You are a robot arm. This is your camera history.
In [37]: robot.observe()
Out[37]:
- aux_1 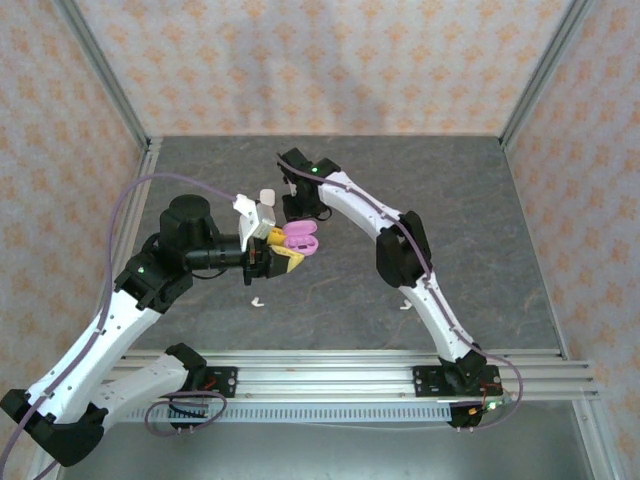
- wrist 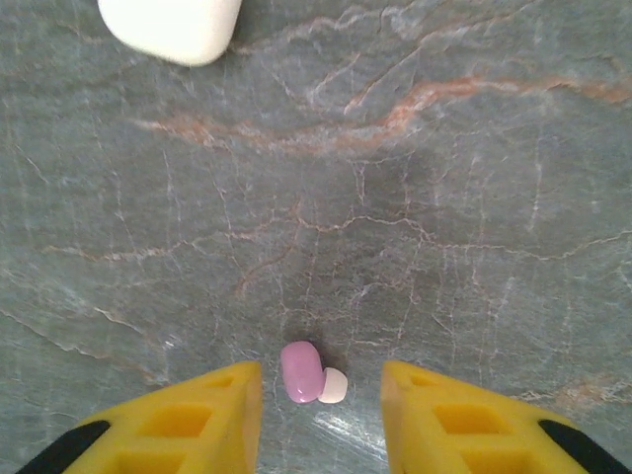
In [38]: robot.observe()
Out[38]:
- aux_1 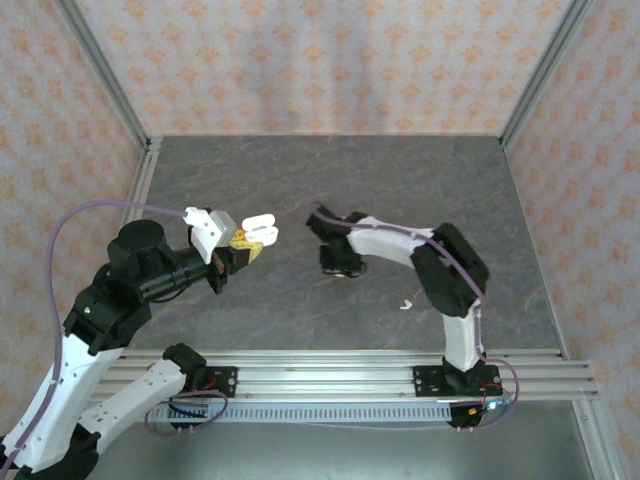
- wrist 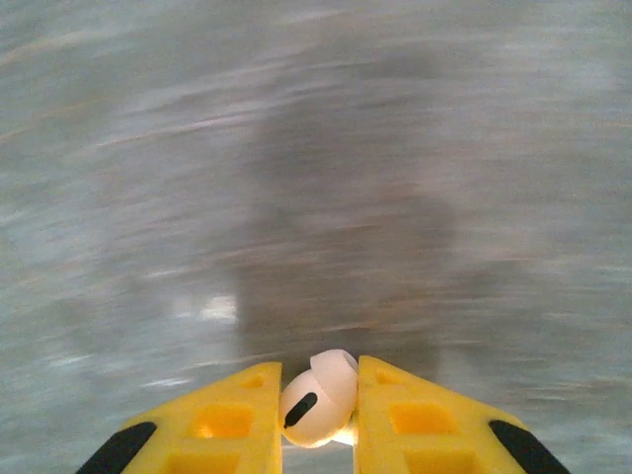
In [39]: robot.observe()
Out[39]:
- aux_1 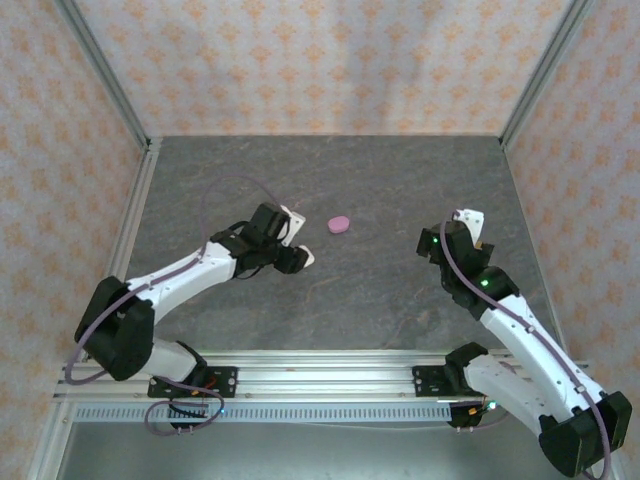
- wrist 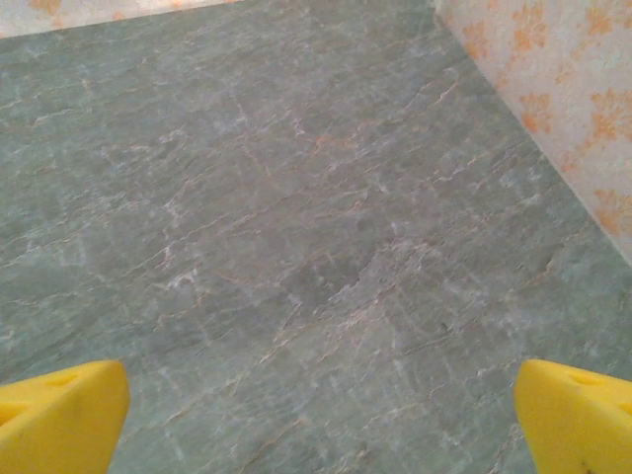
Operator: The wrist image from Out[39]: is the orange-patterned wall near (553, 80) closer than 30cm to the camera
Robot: no
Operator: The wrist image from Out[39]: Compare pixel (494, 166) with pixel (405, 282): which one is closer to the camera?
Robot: pixel (405, 282)
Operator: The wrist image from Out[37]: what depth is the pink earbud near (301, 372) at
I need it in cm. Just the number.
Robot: 13.4
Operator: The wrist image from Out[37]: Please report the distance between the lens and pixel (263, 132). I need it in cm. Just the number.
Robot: 13.7
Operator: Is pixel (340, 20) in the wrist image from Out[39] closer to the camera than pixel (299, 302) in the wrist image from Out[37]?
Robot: no
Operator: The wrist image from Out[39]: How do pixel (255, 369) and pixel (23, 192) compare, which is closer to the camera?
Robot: pixel (255, 369)
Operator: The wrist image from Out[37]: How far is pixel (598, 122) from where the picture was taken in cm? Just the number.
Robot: 11.8
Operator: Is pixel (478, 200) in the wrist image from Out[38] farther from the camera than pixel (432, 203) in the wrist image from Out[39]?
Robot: no
